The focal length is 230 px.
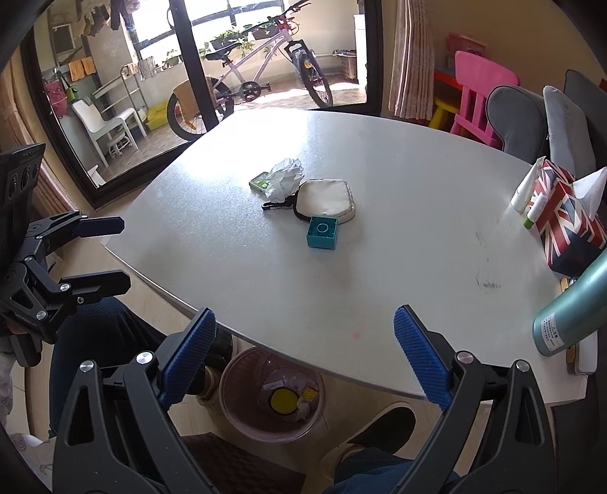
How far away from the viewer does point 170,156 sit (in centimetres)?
126.4

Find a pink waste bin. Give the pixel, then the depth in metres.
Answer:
[242,414], 0.402 metres

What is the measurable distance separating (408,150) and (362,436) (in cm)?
64.8

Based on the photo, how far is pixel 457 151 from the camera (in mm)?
381

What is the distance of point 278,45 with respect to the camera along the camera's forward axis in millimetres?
1160

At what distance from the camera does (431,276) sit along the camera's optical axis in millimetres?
232

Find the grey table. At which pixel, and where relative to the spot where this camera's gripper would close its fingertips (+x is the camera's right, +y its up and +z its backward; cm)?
(379, 285), offset (7.9, -0.5, -10.7)

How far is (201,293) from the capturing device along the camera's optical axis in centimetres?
25.4

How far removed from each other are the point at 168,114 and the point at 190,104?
196mm

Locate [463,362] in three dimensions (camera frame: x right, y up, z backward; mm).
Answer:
(58, -42, -62)

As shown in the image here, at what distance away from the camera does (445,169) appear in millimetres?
345

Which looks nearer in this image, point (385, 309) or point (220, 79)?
point (385, 309)

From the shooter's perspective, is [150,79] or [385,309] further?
[150,79]

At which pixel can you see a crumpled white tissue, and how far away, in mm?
(285, 178), 294 mm

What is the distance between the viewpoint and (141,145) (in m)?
1.86

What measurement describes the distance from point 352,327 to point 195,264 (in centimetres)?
20.8

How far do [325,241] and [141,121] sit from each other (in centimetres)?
291.4

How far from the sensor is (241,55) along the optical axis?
1.16 metres

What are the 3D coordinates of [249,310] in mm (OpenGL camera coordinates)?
(-57, -68, -236)

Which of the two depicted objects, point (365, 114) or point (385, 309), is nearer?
point (385, 309)
